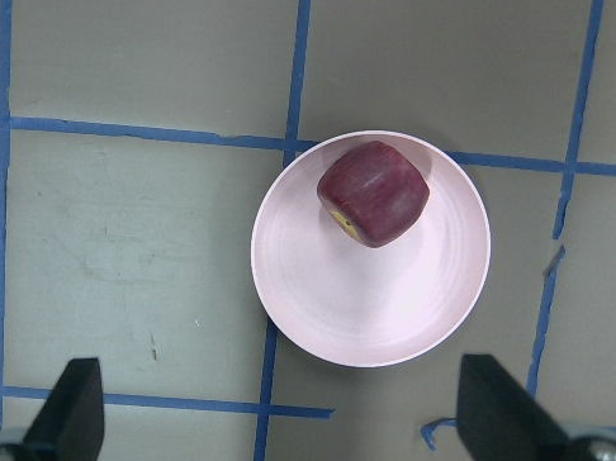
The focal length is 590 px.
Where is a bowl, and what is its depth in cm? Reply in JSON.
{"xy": [359, 305], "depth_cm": 51.6}
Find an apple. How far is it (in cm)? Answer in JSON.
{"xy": [373, 191], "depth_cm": 42.8}
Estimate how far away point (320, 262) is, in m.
0.510
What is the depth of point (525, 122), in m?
0.498
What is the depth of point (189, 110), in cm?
49.3
